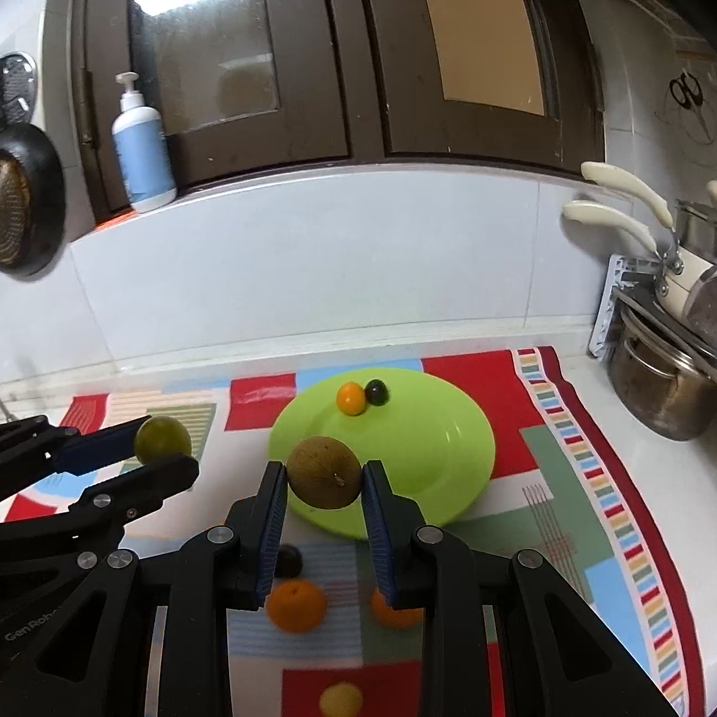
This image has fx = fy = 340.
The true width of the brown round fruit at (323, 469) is 2.6 centimetres.
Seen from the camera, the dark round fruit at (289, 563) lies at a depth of 22.3 centimetres.
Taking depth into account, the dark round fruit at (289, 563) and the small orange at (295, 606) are 4.0 centimetres apart.
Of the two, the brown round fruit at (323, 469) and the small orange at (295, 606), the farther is the small orange.
